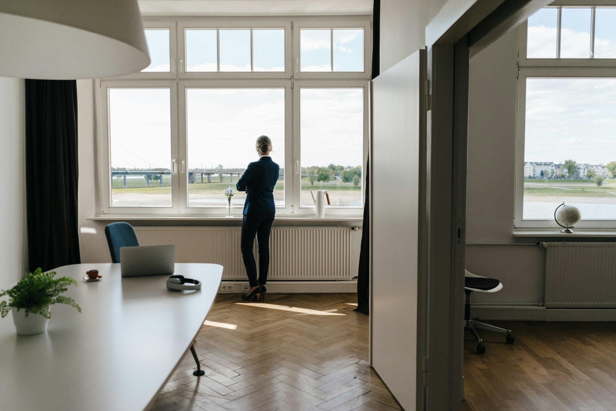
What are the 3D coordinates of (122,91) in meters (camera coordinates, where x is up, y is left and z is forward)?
(1.31, 2.13, 5.07)

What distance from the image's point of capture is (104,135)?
506 centimetres

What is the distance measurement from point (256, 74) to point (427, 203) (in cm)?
328

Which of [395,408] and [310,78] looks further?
[310,78]

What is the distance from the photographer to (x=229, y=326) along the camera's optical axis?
3.92 metres

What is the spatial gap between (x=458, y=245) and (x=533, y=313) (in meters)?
2.34

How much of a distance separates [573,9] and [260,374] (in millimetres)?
4403

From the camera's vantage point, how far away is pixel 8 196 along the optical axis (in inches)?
171

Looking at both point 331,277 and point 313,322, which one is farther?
point 331,277

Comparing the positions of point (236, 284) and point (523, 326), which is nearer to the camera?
point (523, 326)

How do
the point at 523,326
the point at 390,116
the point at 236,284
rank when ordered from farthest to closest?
the point at 236,284 → the point at 523,326 → the point at 390,116

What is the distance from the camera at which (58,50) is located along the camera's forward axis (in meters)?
1.58

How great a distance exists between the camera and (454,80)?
2.30 meters

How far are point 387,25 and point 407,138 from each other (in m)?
1.23

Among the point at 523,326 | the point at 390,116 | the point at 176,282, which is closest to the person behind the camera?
the point at 176,282

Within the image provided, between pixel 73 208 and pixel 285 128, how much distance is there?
8.15 feet

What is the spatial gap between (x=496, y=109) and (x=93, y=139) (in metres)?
4.26

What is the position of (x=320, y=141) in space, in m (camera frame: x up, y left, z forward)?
(0.74, -0.14, 5.10)

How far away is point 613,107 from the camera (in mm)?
4330

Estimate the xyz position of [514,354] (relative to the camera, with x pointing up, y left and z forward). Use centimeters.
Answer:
(-113, -156, 335)

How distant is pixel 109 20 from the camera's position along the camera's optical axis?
1.29m

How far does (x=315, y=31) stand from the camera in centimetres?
503

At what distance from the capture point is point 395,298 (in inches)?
107
